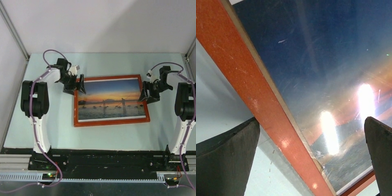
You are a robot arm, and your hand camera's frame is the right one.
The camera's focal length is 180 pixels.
Is the robot's tool lined up with the rail at 242,78, allowing 30 millimeters of error? True or false?
False.

Tell me the along-axis distance from the gripper's tips to the rail at 242,78. Report lengths in millimeters. Roughly is fine.
8 millimeters.

